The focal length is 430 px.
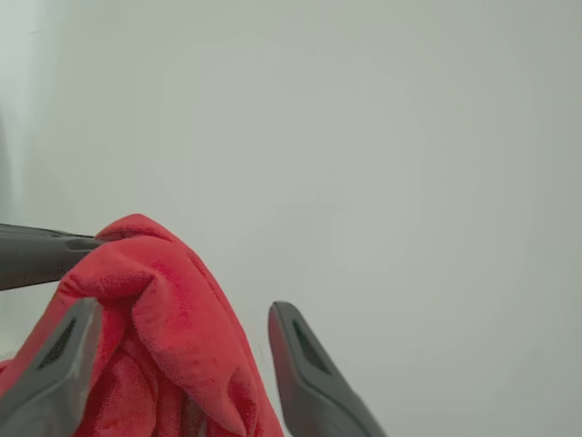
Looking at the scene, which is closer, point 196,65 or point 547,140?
point 547,140

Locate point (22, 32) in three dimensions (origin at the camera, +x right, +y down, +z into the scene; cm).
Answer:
(-55.7, -39.9, 85.5)

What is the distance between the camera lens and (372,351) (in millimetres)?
616

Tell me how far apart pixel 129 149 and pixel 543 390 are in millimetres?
709

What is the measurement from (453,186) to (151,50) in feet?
1.711

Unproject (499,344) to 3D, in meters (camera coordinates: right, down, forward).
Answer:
(0.250, 0.155, 0.567)

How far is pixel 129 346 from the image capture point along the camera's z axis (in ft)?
0.426

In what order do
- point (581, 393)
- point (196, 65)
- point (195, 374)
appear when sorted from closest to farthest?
point (195, 374)
point (581, 393)
point (196, 65)

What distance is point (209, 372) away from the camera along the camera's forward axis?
12.4cm

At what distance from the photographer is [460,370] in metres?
0.580

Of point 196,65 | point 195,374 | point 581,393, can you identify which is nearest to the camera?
point 195,374

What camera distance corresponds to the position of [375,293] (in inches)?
24.28

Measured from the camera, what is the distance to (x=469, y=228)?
1.906 feet

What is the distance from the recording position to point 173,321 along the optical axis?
0.129 meters

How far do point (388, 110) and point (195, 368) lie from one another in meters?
0.544

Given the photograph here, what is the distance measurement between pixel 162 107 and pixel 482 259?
0.531 metres

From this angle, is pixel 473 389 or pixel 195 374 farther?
pixel 473 389

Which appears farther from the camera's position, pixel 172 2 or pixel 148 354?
pixel 172 2

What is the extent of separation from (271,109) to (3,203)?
66.9 centimetres

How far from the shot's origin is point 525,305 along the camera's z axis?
559mm

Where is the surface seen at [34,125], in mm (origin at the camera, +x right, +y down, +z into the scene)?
(-536, -206, 848)

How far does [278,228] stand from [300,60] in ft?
0.770

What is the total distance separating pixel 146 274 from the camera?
0.436 ft
